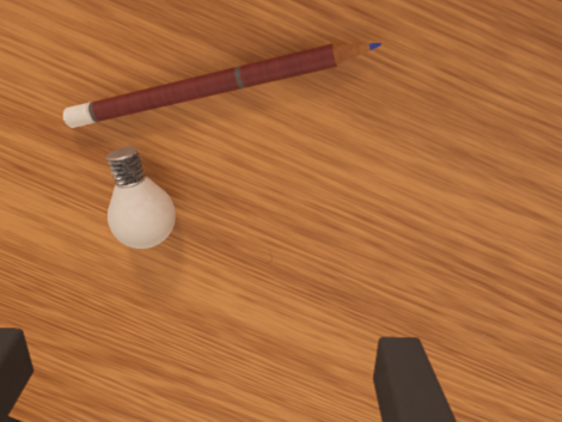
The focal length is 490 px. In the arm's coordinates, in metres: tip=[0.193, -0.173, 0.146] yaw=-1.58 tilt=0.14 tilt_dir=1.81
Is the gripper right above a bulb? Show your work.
Bulb: pixel (138, 203)
Where the gripper would land: (264, 177)
Error right in the image ≈ -0.045 m
Error up in the image ≈ -0.004 m
Image right, in the arm's axes = (cos(yaw), sin(yaw)) = (cos(-1.58), sin(-1.58)) = (-0.009, -1.000)
Image up, in the arm's axes = (-sin(yaw), cos(yaw)) = (1.000, -0.009)
Move = error right × image right + error up × image up = -0.045 × (-0.009, -1.000) + (-0.004) × (1.000, -0.009) = (-0.004, 0.045) m
Target = tip + move = (0.193, -0.173) + (-0.004, 0.045) = (0.189, -0.128) m
Length of the move = √((-0.004)² + 0.045²) = 0.045 m
Lined up (within 0.02 m)? 0.045 ≥ 0.02, so no
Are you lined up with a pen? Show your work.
Pen: pixel (215, 83)
Where the gripper would land: (264, 177)
Error right in the image ≈ -0.016 m
Error up in the image ≈ 0.039 m
Image right, in the arm's axes = (cos(yaw), sin(yaw)) = (cos(-1.58), sin(-1.58)) = (-0.009, -1.000)
Image up, in the arm's axes = (-sin(yaw), cos(yaw)) = (1.000, -0.009)
Move = error right × image right + error up × image up = -0.016 × (-0.009, -1.000) + 0.039 × (1.000, -0.009) = (0.039, 0.016) m
Target = tip + move = (0.193, -0.173) + (0.039, 0.016) = (0.232, -0.157) m
Length of the move = √(0.039² + 0.016²) = 0.042 m
Lined up (within 0.02 m)? 0.042 ≥ 0.02, so no
